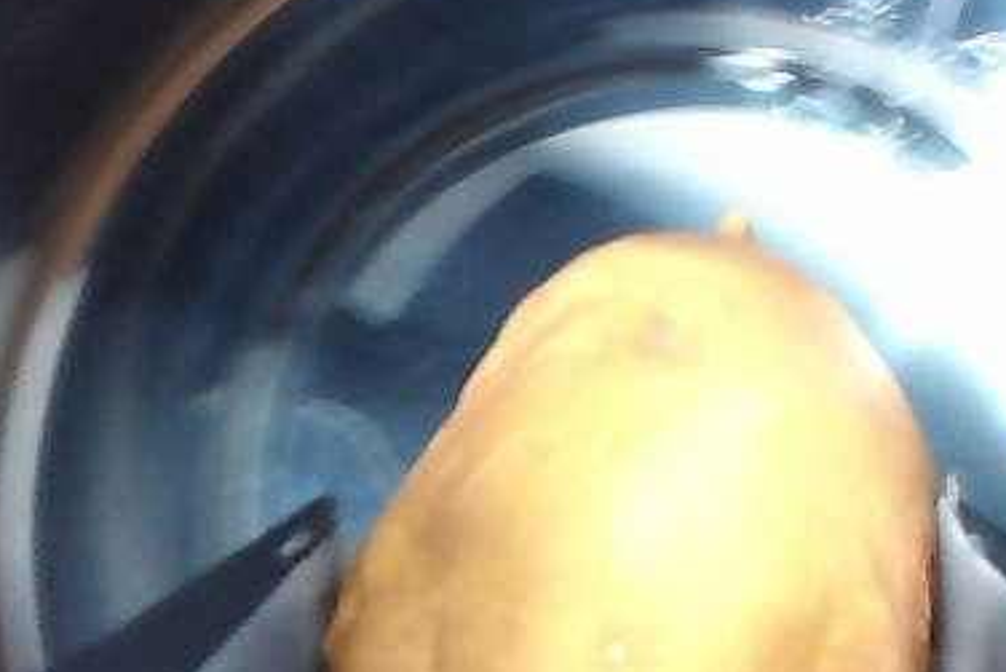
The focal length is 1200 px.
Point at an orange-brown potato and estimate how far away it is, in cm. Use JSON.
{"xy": [632, 611], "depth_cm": 10.3}
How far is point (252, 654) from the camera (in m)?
0.107
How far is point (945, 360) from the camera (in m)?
0.181
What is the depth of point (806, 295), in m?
0.125
